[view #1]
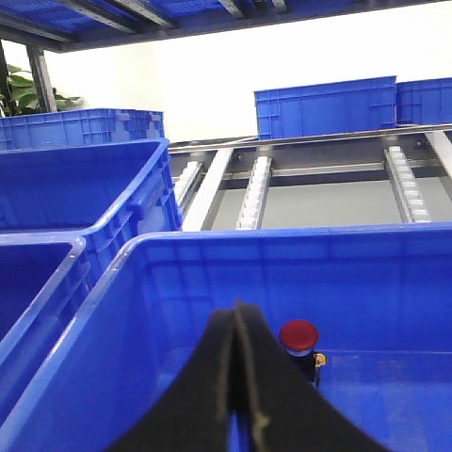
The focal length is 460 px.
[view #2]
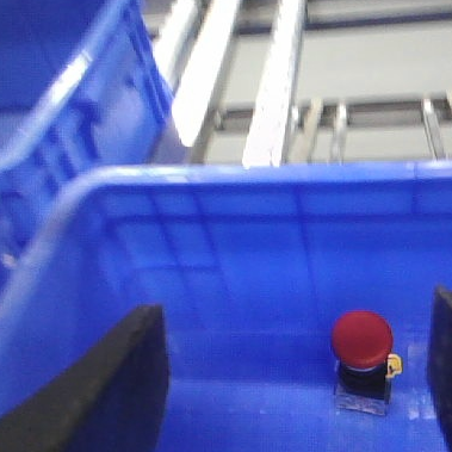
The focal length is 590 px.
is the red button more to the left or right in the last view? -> Right.
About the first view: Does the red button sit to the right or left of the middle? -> Right.
